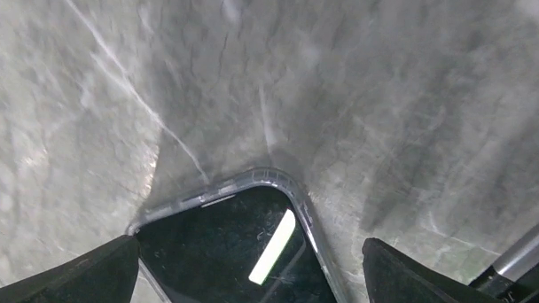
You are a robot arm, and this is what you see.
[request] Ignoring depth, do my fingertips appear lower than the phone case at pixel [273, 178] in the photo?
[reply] yes
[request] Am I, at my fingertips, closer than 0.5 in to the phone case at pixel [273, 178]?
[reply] no
